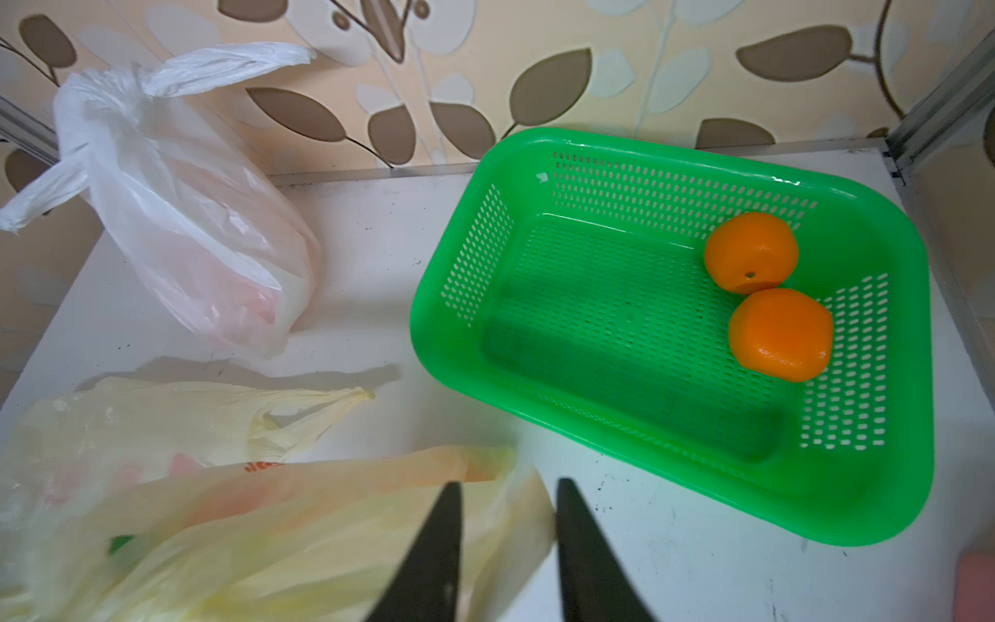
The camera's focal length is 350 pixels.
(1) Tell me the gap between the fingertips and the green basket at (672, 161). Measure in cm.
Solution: 33.6 cm.
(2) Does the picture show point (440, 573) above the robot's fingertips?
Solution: No.
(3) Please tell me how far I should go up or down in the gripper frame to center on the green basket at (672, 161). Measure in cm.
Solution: Up 5.3 cm.
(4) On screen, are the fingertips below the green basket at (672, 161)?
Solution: Yes.
